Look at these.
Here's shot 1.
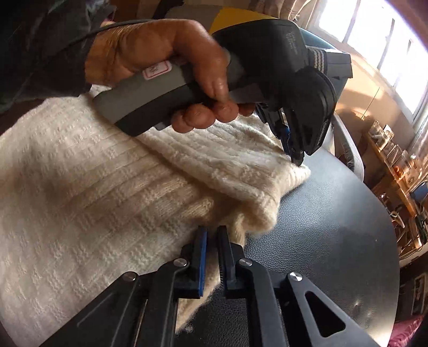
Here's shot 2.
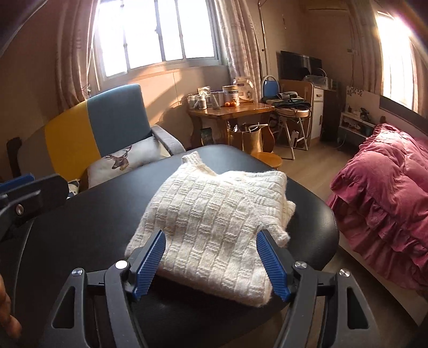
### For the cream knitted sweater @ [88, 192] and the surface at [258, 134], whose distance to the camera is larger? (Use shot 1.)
The surface at [258, 134].

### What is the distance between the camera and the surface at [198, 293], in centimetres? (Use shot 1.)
6.5 centimetres.

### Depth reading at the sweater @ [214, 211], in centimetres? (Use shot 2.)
23.6 centimetres.

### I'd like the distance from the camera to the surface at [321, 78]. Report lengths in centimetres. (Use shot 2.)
130.5 centimetres.

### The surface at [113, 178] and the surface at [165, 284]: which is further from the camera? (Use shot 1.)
The surface at [113, 178].

